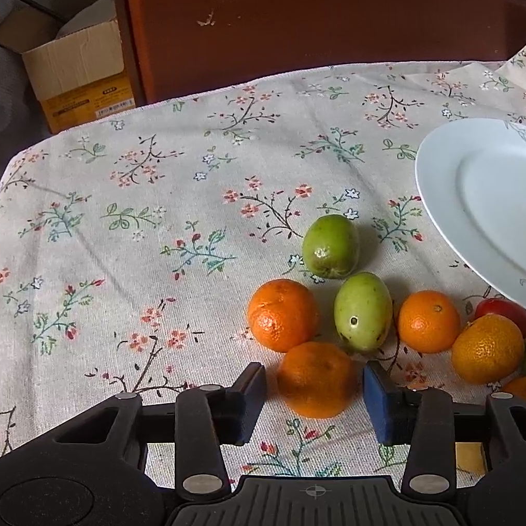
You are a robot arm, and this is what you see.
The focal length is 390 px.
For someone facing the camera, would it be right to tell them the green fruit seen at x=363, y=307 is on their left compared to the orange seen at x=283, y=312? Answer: Yes
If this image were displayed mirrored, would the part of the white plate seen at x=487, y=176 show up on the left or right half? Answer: Left
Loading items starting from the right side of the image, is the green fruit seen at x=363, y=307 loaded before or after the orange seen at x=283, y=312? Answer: Before
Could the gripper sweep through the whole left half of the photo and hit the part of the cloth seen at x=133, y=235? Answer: Yes
